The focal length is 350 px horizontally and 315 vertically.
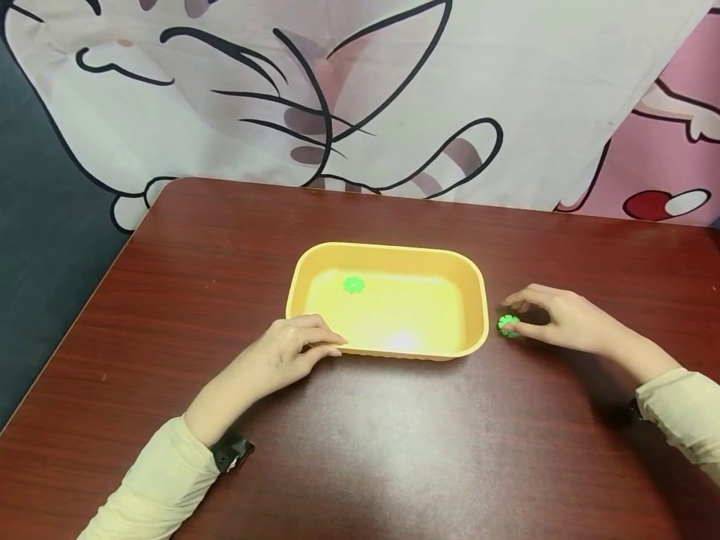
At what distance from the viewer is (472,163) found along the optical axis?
21.52 inches

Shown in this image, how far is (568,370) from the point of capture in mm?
457

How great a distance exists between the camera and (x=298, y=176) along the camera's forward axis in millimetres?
615

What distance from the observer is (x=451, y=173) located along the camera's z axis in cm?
57.2

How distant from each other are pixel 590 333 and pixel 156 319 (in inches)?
21.41

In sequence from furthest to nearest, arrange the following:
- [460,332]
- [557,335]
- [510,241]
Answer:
[510,241], [460,332], [557,335]

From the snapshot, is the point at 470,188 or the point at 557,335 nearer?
the point at 557,335

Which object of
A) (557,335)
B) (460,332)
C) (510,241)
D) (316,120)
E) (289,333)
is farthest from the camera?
(510,241)

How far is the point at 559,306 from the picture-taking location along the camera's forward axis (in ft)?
1.362

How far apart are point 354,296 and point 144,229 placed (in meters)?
0.374

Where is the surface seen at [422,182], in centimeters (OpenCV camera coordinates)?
(10.6, -16.6, 59.7)

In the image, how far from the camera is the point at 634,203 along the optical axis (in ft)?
1.916

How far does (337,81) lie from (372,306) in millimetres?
339

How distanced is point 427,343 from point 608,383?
242 mm

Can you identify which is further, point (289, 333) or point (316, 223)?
point (316, 223)

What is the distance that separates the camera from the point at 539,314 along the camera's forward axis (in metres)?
0.473

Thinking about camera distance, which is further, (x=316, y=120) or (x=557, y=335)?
(x=316, y=120)

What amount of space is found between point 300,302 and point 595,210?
531mm

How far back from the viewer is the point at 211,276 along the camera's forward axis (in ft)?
1.710

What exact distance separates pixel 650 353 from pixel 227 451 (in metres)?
0.442

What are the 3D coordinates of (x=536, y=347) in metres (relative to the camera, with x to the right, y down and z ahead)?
(0.239, 0.117, 0.474)

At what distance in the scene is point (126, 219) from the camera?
1.833 ft

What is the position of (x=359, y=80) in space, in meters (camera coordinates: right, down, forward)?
(-0.001, -0.274, 0.458)
